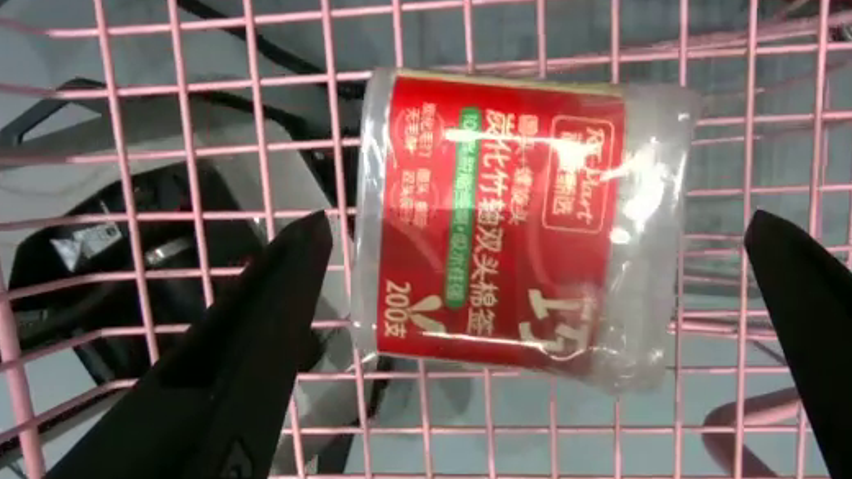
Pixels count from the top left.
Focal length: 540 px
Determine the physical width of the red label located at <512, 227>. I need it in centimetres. Approx. 6cm
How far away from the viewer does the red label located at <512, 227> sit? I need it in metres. Approx. 0.14m
